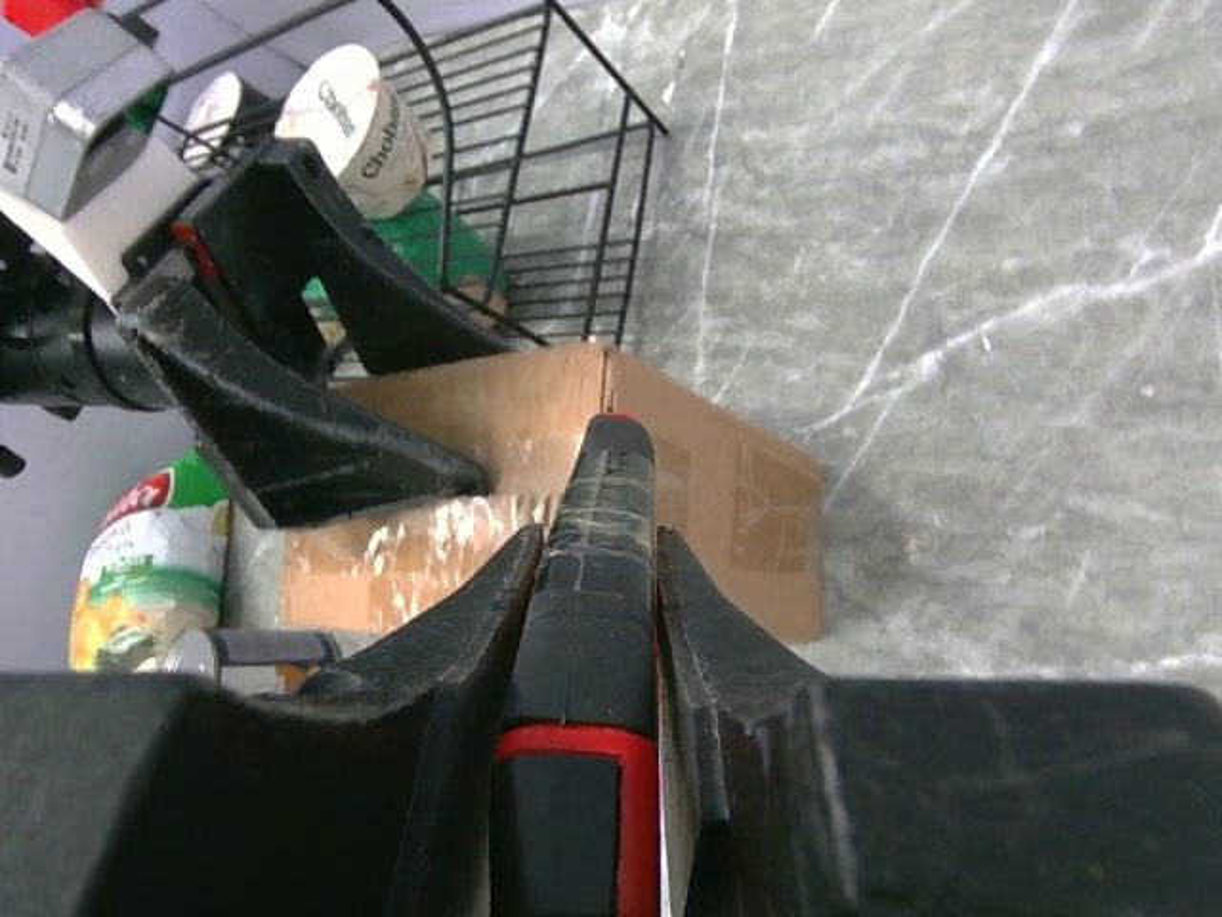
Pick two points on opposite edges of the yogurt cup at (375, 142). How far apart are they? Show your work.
True size ≈ 9.6 cm
Endpoints: (304, 76), (422, 185)
Size in pixels = √((422 - 304)² + (185 - 76)²) = 161 px
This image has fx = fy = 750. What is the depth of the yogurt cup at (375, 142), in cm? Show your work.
Distance = focal length · true size / size in pixels = 750 · 9.6 / 161 = 44.7 cm
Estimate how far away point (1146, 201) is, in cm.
36.9
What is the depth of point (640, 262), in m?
0.534
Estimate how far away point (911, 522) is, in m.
0.396
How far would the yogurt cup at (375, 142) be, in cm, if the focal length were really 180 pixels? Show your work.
Distance = focal length · true size / size in pixels = 180 · 9.6 / 161 = 10.7 cm
